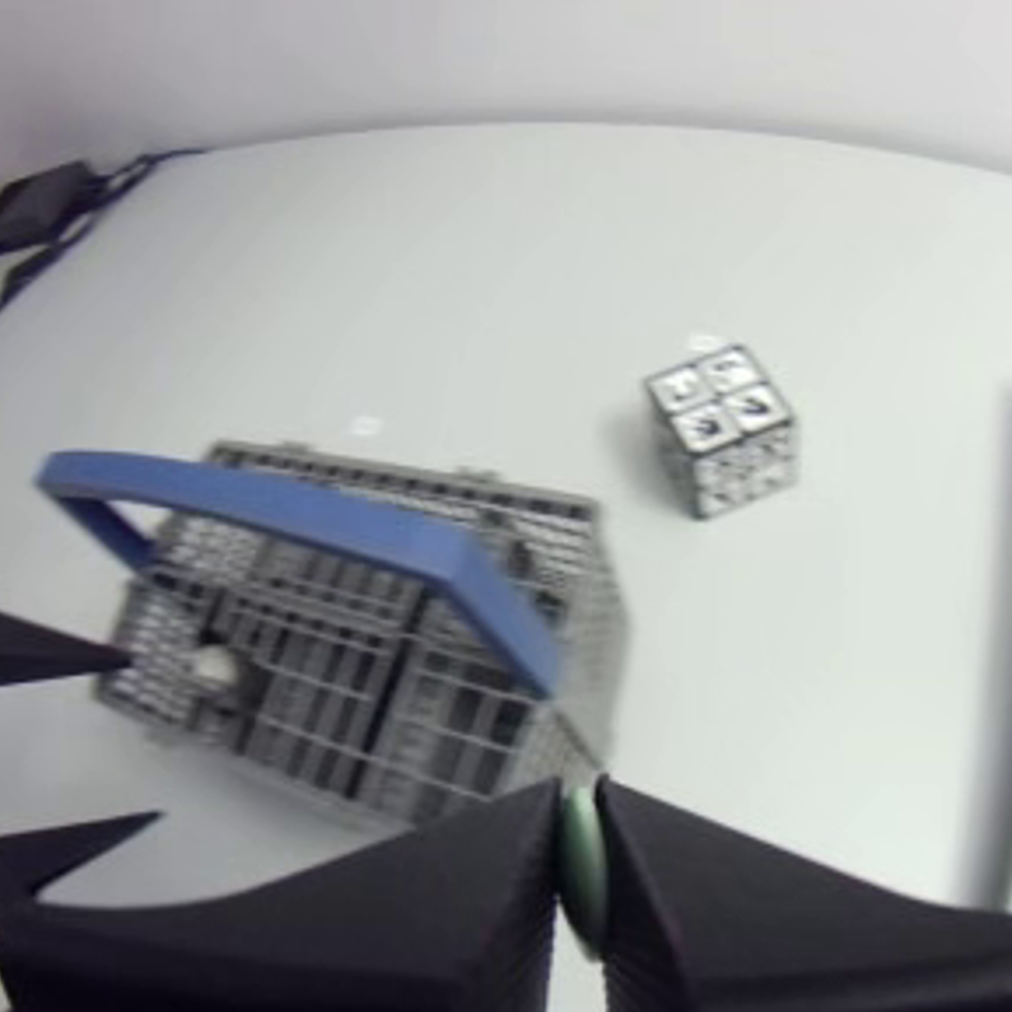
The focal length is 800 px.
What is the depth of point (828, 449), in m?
0.446
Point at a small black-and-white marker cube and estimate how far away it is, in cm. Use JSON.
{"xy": [726, 414], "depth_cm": 39.5}
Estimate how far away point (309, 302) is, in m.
0.596
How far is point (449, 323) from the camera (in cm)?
54.9
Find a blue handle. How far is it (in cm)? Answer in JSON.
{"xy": [383, 537], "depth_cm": 21.5}
